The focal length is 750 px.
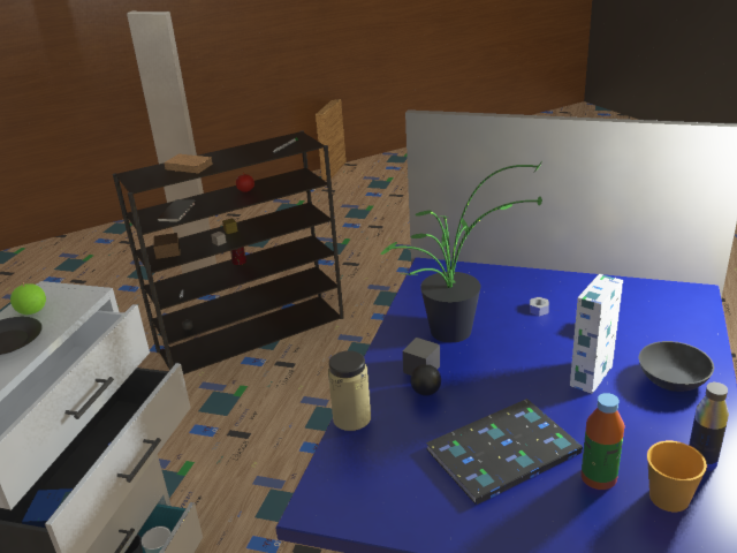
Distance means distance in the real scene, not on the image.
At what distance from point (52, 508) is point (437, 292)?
2.910 ft

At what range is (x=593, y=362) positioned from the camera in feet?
4.303

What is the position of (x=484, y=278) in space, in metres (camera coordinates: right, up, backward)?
(0.267, -0.004, -1.725)

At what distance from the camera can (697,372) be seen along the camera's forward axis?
1.357 meters

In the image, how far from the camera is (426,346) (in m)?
1.419

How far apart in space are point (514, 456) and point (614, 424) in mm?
182

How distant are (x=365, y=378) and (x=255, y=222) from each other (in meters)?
1.662

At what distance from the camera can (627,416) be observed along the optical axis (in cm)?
128.6

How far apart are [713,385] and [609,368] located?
288 mm

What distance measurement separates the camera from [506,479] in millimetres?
1159

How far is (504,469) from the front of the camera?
1.179 metres

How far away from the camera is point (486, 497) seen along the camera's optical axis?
114.2cm

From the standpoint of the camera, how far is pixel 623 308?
62.19 inches

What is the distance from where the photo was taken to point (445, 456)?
1.212m

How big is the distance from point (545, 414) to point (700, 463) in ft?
0.893

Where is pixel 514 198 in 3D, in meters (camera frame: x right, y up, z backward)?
(0.327, 0.175, -1.679)

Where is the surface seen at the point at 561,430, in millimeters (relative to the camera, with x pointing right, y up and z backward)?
(322, -257, -1247)

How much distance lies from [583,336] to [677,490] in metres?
0.318
